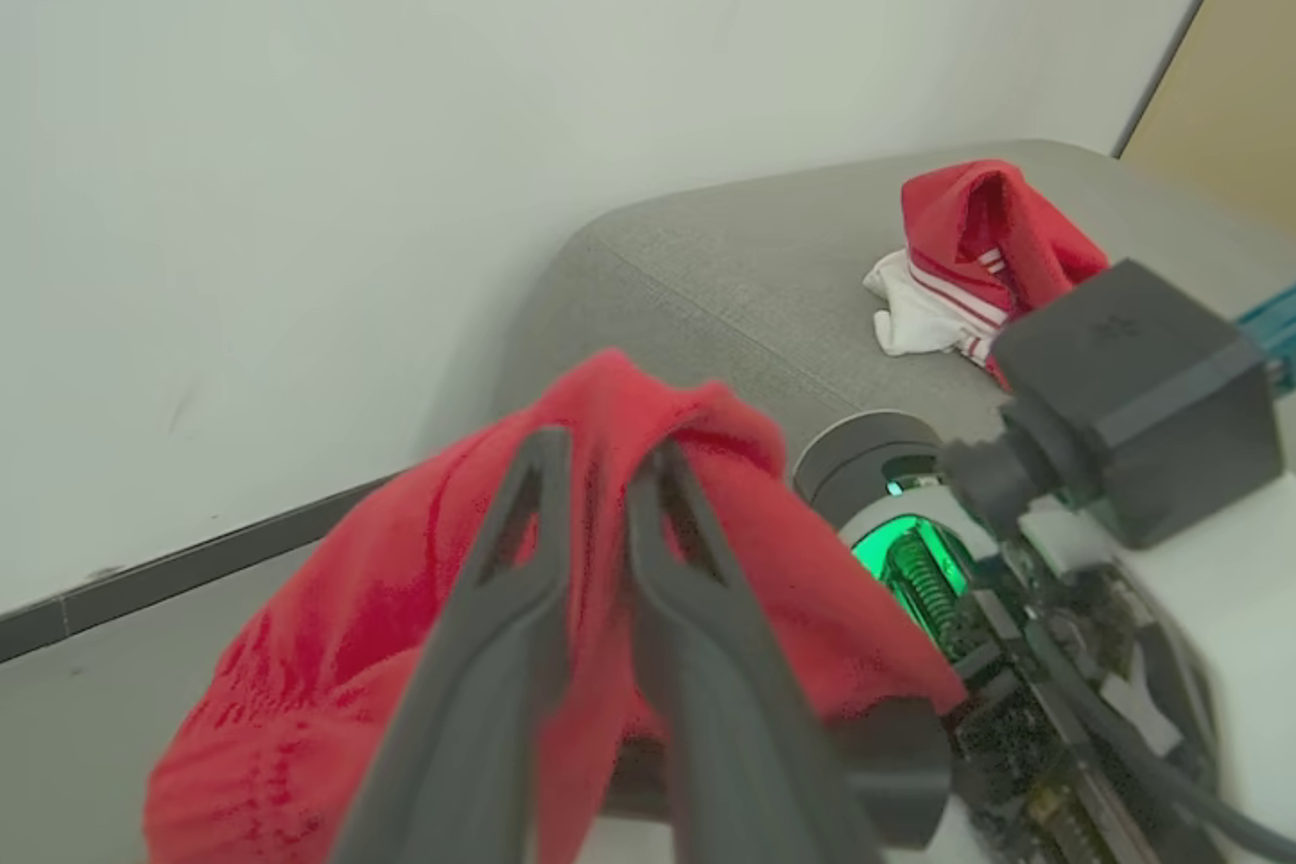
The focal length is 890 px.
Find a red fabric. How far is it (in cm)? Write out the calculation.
Location: (976, 214)
Endpoints: (950, 282), (1037, 192)
Apparent span = sqrt((1037 - 950)**2 + (282 - 192)**2) = 125 px
Physical span ~ 7.3 cm
Distance from the camera = focal length * physical span / apparent span = 890 * 7.3 / 125 = 52.0 cm
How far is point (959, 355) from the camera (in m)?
0.578
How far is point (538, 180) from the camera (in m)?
0.732
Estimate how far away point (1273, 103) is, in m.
1.575
